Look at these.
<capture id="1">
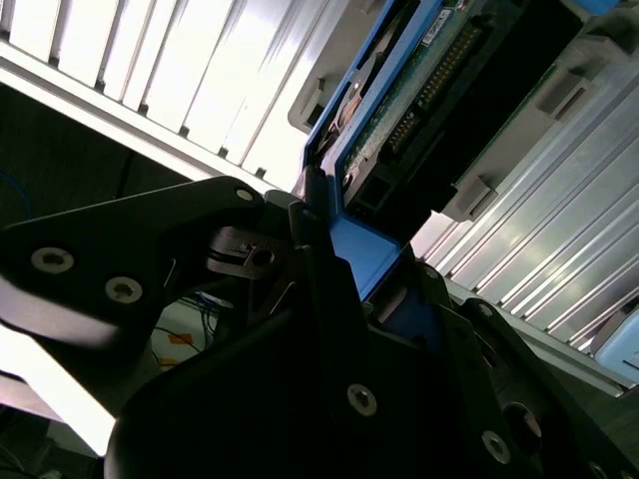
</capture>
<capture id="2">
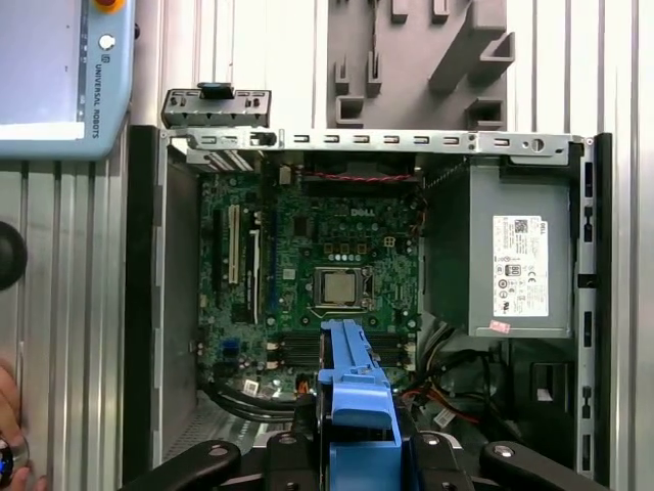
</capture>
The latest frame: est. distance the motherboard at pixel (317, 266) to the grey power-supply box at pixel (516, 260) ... 210 millimetres
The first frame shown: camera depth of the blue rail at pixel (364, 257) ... 133 millimetres
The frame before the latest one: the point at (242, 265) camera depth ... 113 millimetres
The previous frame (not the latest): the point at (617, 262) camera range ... 431 millimetres
